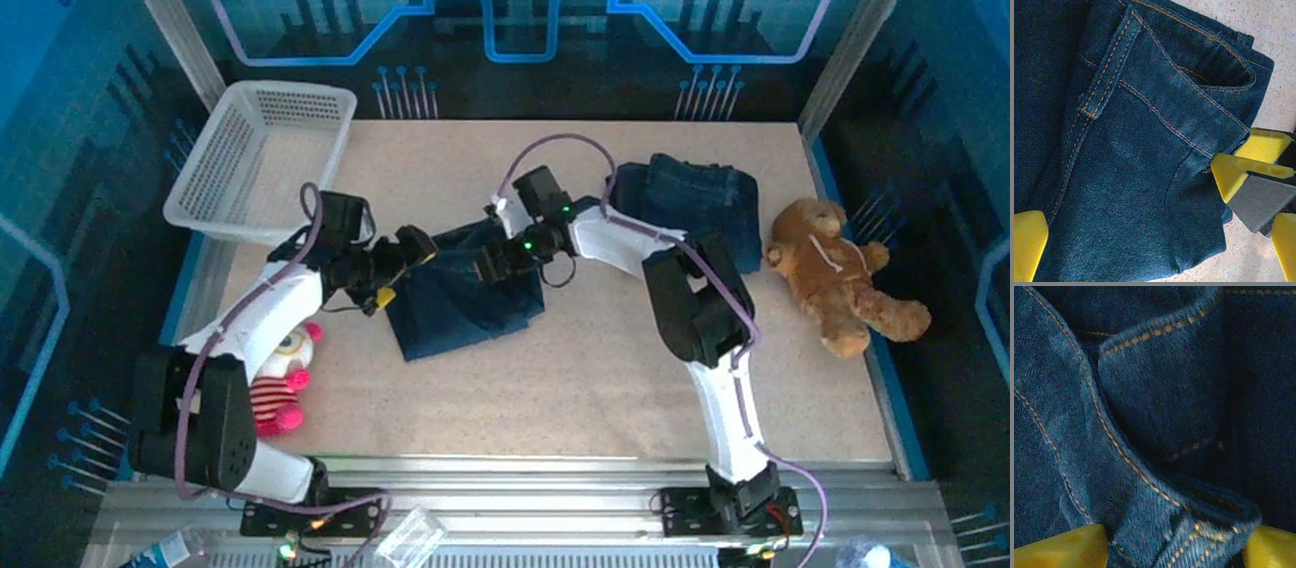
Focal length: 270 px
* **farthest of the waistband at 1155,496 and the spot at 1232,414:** the spot at 1232,414
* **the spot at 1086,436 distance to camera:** 0.101m
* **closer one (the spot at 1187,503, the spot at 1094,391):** the spot at 1187,503
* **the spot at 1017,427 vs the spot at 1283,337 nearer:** the spot at 1283,337
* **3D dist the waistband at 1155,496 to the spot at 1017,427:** 0.083m
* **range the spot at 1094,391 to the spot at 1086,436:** 0.018m
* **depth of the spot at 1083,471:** 0.099m
